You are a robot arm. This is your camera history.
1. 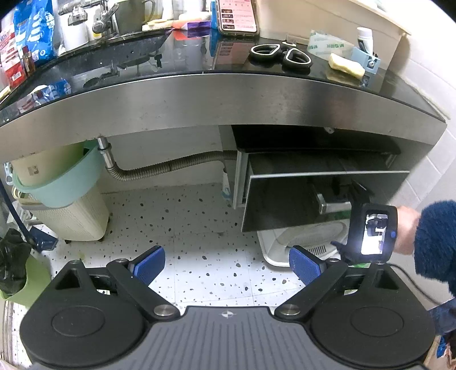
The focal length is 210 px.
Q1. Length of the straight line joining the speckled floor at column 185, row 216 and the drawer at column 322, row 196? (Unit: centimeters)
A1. 70.0 centimetres

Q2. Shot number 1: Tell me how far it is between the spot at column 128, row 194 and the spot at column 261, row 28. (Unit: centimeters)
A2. 99.3 centimetres

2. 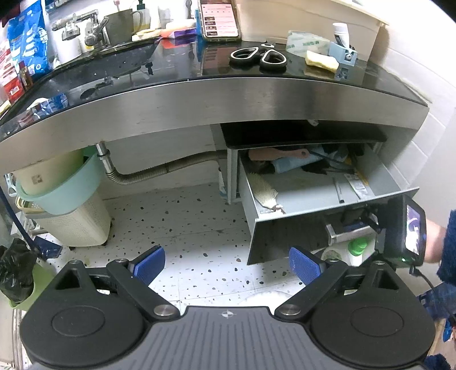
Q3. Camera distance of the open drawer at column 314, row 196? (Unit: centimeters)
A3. 52.2 centimetres

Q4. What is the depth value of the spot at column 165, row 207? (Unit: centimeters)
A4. 105.1 centimetres

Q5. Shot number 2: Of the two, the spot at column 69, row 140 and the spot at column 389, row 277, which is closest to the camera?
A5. the spot at column 389, row 277

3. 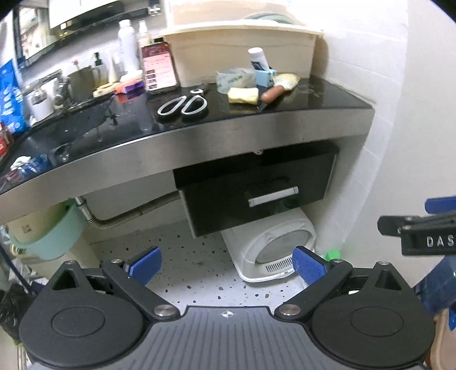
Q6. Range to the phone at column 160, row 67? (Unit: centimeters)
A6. 44.0 centimetres

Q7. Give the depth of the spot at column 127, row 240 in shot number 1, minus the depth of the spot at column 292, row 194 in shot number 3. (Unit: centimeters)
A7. 32.8 centimetres

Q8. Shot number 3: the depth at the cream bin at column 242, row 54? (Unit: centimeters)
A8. 43.1 centimetres

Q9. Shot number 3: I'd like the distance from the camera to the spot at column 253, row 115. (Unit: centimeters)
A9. 32.8 centimetres

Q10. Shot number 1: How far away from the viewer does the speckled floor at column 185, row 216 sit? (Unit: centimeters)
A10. 98.7 centimetres

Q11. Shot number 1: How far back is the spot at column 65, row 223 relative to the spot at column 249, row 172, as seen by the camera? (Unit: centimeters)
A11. 24.2 centimetres

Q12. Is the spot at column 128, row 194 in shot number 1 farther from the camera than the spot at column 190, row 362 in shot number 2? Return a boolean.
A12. true

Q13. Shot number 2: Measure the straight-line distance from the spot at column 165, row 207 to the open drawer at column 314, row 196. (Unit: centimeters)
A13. 76.3 centimetres

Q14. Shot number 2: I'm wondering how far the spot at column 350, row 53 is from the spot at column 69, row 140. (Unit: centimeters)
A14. 54.5 centimetres

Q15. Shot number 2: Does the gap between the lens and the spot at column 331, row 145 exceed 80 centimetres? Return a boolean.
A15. false

